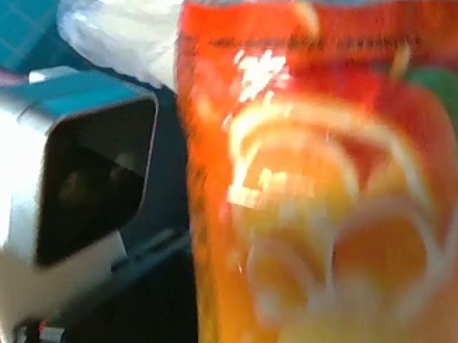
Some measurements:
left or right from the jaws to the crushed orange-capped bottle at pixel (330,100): right
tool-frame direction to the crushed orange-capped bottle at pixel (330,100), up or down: up
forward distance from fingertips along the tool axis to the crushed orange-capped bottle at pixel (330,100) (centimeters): 2.0
